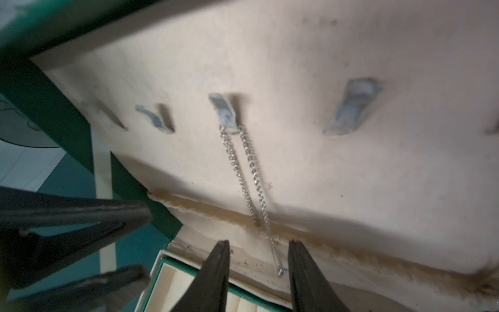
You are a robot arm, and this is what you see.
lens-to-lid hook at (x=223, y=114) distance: 3 inches
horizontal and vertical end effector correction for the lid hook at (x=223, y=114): left: 1 inch, then up: 3 inches
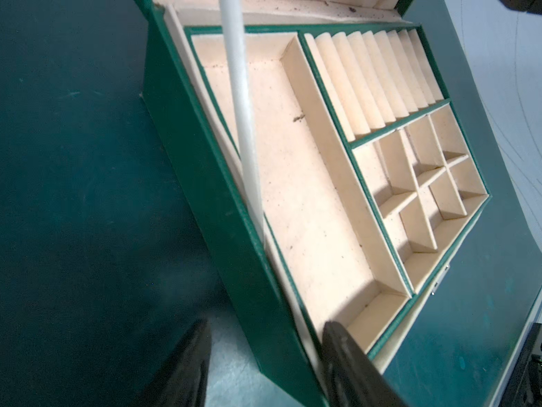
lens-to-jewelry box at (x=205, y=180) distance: 4 inches
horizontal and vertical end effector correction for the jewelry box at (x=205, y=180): left: 1 inch, then up: 2 inches
